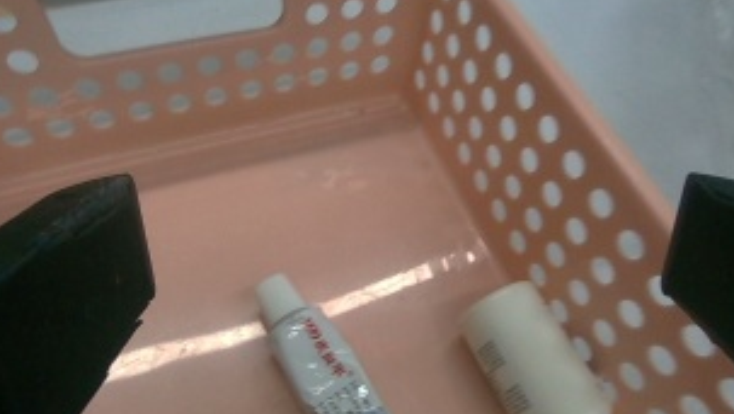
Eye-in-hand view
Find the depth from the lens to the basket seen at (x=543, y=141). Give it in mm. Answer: Around 172 millimetres.
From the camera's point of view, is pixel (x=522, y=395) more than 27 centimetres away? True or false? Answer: false
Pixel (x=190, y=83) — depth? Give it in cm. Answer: 21.1 centimetres, roughly.
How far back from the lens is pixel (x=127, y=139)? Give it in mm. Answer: 218 millimetres or so.
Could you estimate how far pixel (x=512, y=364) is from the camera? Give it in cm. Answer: The camera is 16.7 centimetres from pixel (x=512, y=364).
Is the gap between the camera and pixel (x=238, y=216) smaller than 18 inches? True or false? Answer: true
